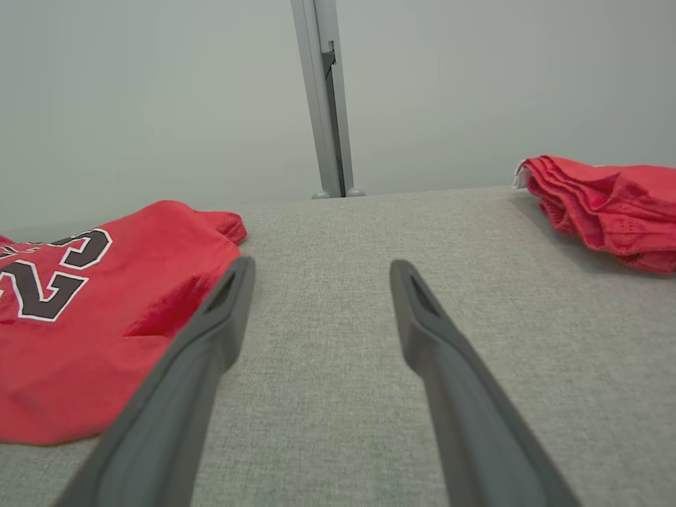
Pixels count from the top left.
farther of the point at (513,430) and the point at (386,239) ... The point at (386,239)
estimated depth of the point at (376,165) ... 25 inches
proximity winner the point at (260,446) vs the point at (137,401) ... The point at (137,401)
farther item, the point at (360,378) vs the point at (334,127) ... The point at (334,127)
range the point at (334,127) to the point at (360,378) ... 21 inches
